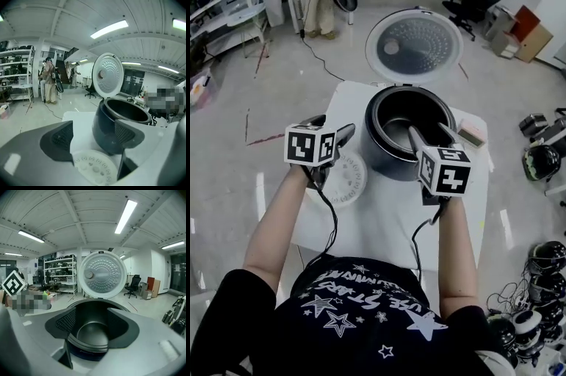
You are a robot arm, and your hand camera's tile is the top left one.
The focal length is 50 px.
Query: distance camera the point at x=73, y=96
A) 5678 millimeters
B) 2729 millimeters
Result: B
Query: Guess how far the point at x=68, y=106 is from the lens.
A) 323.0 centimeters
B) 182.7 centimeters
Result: B
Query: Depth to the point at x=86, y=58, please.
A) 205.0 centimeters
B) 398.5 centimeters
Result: B
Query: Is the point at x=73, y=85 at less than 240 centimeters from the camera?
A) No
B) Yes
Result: A
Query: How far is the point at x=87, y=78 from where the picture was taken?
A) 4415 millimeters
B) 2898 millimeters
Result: A
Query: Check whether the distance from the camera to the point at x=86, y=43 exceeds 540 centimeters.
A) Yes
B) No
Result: B
